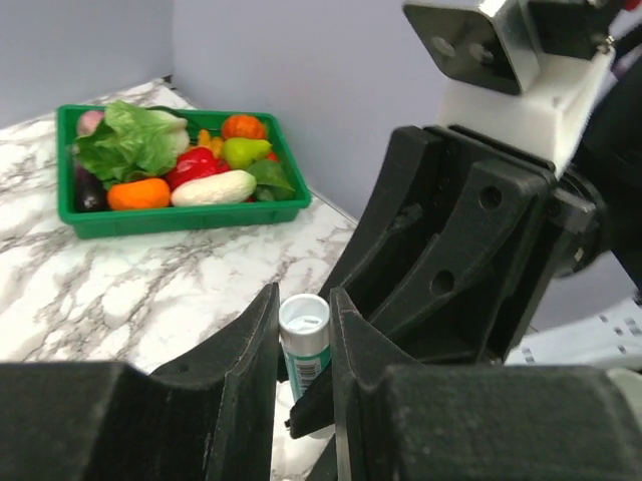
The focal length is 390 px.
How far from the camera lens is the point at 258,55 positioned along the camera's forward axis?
738 mm

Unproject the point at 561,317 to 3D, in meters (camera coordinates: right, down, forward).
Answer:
(0.426, 0.129, 0.698)

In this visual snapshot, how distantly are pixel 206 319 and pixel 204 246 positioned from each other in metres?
0.129

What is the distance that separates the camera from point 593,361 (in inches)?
15.83

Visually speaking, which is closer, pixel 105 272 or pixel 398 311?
pixel 398 311

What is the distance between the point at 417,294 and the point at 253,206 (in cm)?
51.0

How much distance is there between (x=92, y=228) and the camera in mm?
549

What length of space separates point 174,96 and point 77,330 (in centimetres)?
54.4

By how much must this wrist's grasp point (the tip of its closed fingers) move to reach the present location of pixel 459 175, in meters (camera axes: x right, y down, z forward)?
(0.059, -0.046, 0.003)

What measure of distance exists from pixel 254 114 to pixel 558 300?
25.98 inches

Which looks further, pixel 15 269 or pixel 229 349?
pixel 15 269

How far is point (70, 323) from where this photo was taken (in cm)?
49.2

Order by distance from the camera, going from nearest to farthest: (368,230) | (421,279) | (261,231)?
(421,279) < (368,230) < (261,231)

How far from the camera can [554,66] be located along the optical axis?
0.129 m

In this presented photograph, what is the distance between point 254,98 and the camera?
79.9 centimetres

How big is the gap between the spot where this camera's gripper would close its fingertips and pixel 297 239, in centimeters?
54.8

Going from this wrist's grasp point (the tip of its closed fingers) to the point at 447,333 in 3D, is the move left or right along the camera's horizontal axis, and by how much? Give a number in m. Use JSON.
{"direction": "right", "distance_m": 0.058}

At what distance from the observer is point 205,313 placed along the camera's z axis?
0.557 m

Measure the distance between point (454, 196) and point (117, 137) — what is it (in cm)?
53.3

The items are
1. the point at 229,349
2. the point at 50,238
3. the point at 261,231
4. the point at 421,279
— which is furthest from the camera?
the point at 261,231

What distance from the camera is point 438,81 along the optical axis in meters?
0.588

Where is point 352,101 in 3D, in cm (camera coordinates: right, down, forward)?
(5.0, -25.1, 68.5)

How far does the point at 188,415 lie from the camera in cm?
3.3

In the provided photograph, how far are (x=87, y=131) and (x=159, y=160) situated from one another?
5.52 inches

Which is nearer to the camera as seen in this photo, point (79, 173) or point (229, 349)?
point (229, 349)

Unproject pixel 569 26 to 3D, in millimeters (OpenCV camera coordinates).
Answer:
(72, -64, 114)

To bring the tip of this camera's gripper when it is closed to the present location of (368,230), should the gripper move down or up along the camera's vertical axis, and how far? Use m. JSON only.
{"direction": "up", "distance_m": 0.025}
